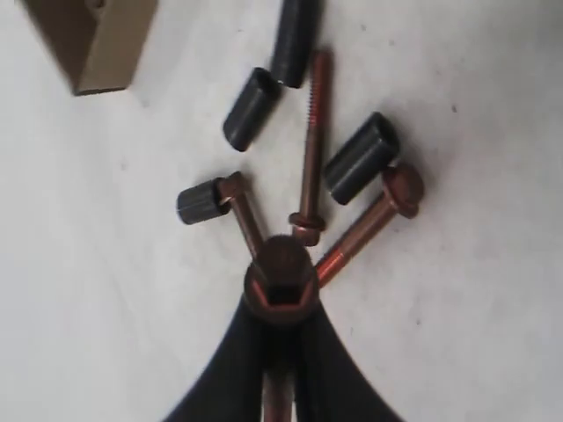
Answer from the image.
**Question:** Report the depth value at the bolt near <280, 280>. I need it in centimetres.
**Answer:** 10

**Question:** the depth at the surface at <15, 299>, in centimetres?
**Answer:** 47

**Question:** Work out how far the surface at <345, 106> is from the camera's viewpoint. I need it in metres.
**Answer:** 0.20

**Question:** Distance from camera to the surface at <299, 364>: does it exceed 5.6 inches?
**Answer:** No.

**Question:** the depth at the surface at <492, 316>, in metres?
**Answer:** 0.18

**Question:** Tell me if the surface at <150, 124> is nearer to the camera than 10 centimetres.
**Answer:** No.

